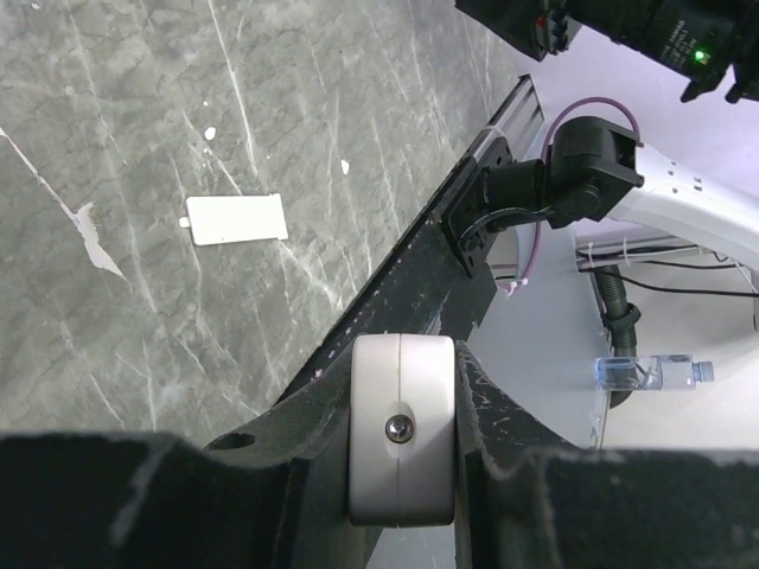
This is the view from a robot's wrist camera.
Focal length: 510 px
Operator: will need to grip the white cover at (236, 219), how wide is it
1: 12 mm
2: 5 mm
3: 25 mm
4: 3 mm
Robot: 3
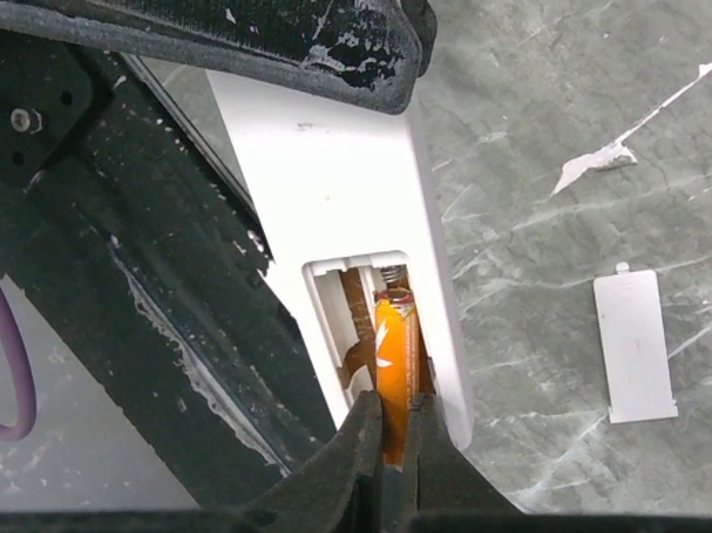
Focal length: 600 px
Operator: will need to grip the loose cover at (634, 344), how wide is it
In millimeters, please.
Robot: 24 mm
